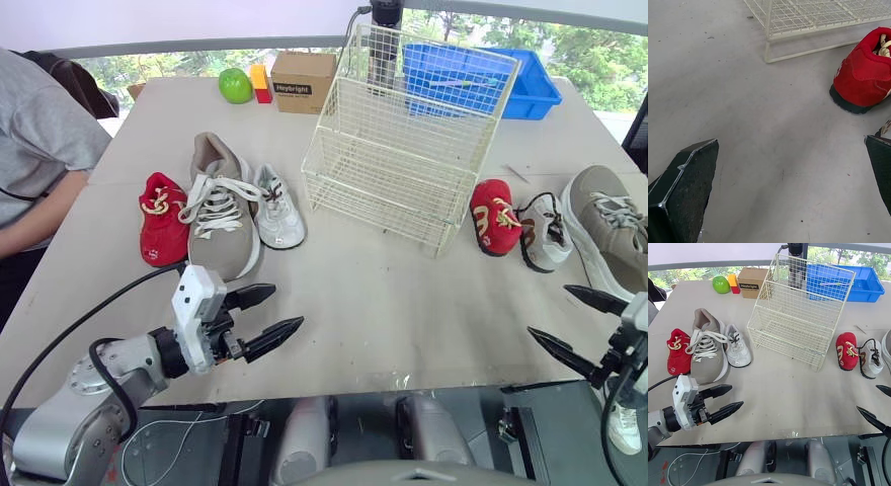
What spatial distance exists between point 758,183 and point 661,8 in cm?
26.4

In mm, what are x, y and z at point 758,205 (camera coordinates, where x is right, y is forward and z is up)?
(-8, 143, -62)

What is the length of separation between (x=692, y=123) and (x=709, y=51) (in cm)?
9.6

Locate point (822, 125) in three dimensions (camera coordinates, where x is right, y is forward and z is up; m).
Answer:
(0.051, 0.189, -0.004)

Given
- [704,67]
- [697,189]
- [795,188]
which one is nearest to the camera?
[697,189]

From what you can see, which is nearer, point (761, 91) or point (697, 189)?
point (697, 189)

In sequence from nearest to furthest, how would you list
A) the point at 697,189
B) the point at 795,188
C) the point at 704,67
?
the point at 697,189 < the point at 795,188 < the point at 704,67

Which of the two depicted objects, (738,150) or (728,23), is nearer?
(738,150)

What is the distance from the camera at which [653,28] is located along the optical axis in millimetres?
240

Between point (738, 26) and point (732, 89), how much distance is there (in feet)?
0.359

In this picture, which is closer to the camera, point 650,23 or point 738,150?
point 738,150

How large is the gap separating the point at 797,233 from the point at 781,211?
1.8 cm

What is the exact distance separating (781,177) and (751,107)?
73mm

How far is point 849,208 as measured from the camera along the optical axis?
14.7cm

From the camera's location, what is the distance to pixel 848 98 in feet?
0.683

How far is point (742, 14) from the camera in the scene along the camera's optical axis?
27.5cm

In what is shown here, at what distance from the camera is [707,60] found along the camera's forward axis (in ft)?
0.719

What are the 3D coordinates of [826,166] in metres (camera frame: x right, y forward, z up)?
(0.049, 0.165, -0.039)

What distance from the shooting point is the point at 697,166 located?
77 millimetres

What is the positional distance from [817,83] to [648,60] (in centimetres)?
18.3

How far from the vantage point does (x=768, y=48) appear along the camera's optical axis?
0.224 metres

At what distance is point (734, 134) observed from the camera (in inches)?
6.84

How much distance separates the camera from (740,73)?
0.214 m
